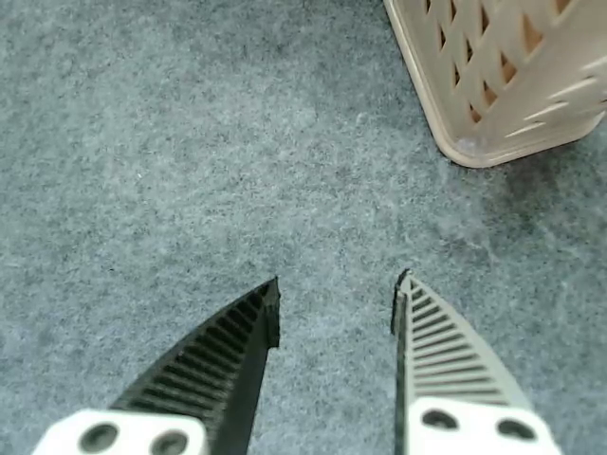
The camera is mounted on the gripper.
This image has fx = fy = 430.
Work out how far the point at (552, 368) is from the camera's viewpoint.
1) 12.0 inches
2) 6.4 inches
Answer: 2)
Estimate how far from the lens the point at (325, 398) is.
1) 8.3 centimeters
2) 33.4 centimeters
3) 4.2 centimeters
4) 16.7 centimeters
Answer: 4)
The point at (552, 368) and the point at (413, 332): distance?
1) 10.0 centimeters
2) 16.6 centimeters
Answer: 1)
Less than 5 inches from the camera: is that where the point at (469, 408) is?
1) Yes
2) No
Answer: 1)
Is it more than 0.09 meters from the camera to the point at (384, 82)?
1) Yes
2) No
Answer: 1)
